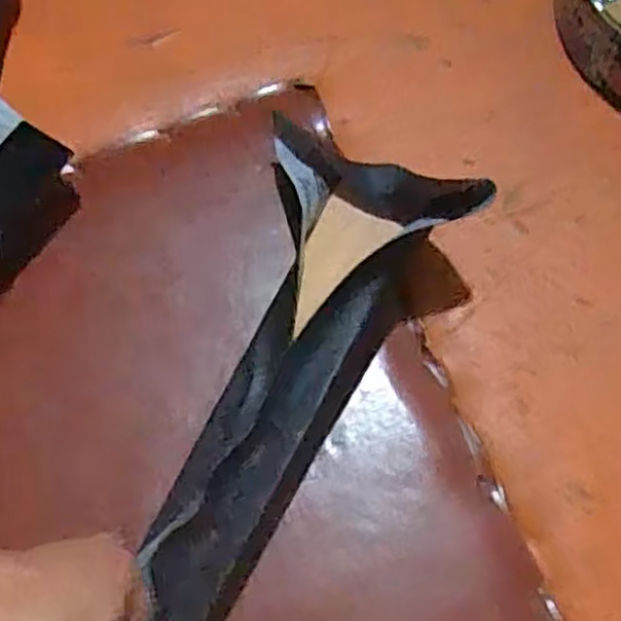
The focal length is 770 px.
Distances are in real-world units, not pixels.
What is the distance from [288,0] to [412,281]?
0.971 ft

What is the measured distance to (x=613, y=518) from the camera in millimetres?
495

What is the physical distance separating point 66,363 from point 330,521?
20.9 centimetres

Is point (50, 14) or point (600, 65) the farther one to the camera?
point (50, 14)

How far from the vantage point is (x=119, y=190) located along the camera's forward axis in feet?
1.988

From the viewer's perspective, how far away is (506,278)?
552 mm

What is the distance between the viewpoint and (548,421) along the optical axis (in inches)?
20.38

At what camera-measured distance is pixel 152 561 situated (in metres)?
0.458

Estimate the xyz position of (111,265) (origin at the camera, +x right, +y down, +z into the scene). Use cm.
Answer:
(-14.5, -3.5, 58.4)

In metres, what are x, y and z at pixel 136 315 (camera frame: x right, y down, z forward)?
(-0.123, 0.002, 0.566)

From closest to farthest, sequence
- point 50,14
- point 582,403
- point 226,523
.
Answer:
point 226,523 < point 582,403 < point 50,14

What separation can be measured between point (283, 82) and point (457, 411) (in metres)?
0.300

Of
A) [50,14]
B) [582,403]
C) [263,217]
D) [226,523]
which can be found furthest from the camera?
[50,14]

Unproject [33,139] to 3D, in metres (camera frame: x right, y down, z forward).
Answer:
(-0.181, -0.114, 0.519)

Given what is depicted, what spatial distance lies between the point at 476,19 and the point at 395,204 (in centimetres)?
22.0

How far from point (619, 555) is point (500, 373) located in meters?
0.136

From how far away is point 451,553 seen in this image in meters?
0.499

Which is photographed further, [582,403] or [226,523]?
[582,403]

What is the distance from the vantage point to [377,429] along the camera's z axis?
525 millimetres

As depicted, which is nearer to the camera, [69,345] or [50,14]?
[69,345]

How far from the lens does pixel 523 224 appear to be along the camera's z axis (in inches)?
22.42

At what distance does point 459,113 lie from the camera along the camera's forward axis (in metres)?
0.613

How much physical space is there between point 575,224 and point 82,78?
434 millimetres
